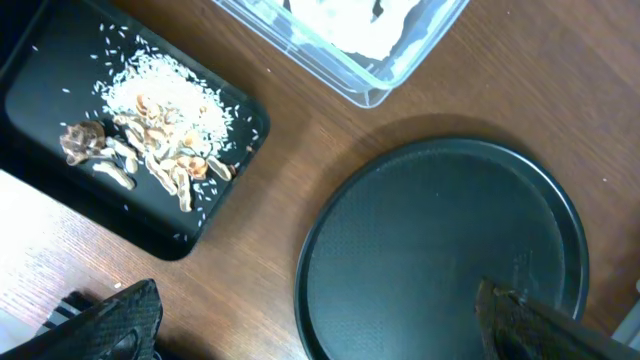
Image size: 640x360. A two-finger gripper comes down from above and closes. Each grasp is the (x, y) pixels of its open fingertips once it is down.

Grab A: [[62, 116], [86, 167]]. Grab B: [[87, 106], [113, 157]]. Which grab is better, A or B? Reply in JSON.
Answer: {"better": "A", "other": "slips"}

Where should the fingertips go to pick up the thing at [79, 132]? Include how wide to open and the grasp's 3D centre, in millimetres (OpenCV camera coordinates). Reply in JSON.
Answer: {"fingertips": [[74, 115], [93, 160]], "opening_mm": 48, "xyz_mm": [-244, -44, 330]}

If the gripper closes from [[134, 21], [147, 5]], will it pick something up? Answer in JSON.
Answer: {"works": false, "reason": "slips"}

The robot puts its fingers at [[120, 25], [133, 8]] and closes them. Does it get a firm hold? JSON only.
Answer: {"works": false, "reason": "misses"}

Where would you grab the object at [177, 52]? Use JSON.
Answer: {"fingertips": [[187, 74], [201, 52]]}

